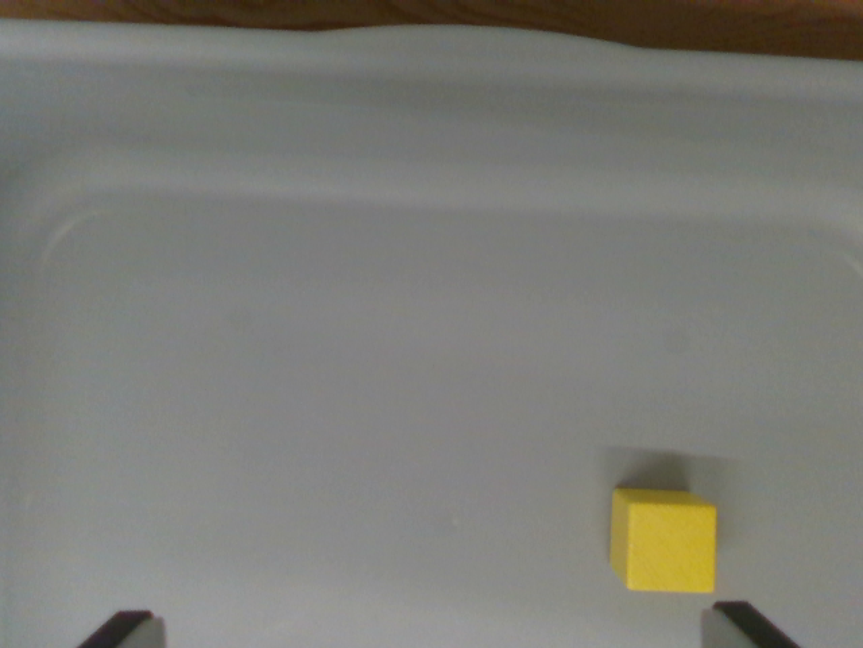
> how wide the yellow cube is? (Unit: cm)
5.4 cm
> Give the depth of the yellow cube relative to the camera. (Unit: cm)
41.8 cm
